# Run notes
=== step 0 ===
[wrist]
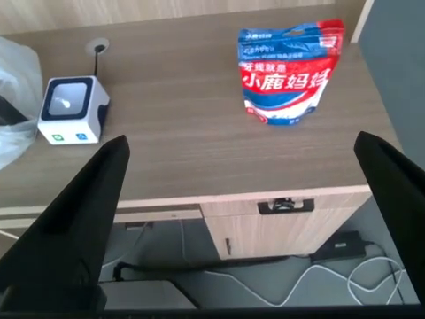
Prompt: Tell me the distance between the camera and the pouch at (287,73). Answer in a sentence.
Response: Relative to the camera, the pouch at (287,73) sits at a depth of 43.6 cm.

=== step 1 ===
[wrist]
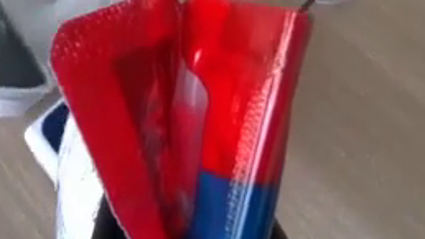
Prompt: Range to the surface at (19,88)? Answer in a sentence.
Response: In this image, the depth of the surface at (19,88) is roughly 38.8 cm.

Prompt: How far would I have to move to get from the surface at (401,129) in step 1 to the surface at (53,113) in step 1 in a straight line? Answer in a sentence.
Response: Going straight from the surface at (401,129) in step 1 to the surface at (53,113) in step 1 covers 24.9 cm.

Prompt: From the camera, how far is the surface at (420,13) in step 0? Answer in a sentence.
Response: The surface at (420,13) in step 0 lies at roughly 180.2 cm from the camera.

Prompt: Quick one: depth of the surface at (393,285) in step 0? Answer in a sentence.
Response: The scene depth at the surface at (393,285) in step 0 is 103.0 cm.

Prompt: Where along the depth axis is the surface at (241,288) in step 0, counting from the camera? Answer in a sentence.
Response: Along the camera's viewing axis, the surface at (241,288) in step 0 is 106.2 cm out.

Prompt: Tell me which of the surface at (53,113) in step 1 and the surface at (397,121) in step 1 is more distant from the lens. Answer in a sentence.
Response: Between the surface at (53,113) in step 1 and the surface at (397,121) in step 1, the object deeper in the scene is the surface at (397,121) in step 1.

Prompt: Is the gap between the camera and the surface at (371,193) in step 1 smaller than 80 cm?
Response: yes

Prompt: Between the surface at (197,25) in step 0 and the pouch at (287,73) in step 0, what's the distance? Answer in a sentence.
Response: Going straight from the surface at (197,25) in step 0 to the pouch at (287,73) in step 0 covers 36.0 cm.

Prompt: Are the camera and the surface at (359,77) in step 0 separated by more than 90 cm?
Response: no

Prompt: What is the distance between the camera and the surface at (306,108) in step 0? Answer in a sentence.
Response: Along the camera's viewing axis, the surface at (306,108) in step 0 is 50.7 cm out.

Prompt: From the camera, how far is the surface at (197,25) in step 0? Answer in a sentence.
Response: The surface at (197,25) in step 0 sits 70.1 cm from the camera.

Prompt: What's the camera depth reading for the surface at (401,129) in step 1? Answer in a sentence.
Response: The surface at (401,129) in step 1 is at a depth of 41.7 cm.

